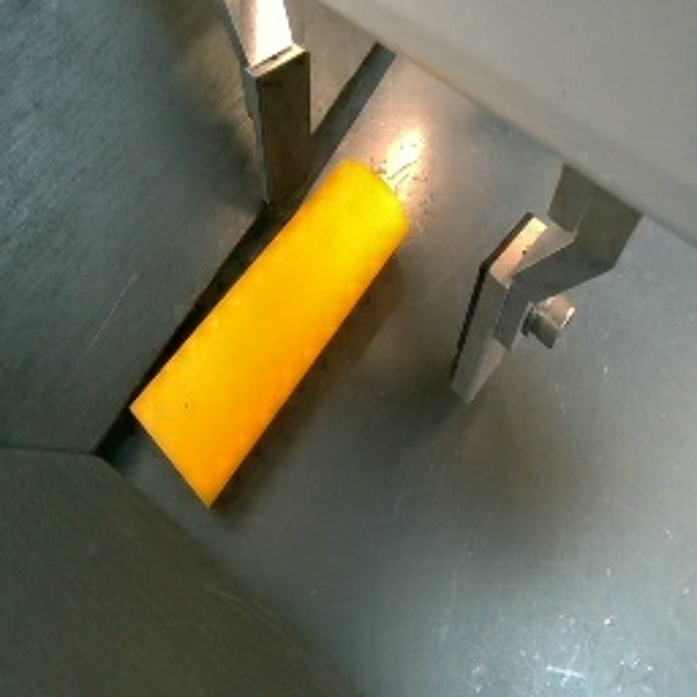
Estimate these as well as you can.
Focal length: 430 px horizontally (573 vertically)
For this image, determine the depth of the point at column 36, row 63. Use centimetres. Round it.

13

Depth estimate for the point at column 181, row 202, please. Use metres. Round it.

0.15

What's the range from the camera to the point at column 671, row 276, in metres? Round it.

0.15

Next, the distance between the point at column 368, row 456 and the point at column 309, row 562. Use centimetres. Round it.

3

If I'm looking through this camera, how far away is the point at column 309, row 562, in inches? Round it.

5

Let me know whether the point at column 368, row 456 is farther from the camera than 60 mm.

yes

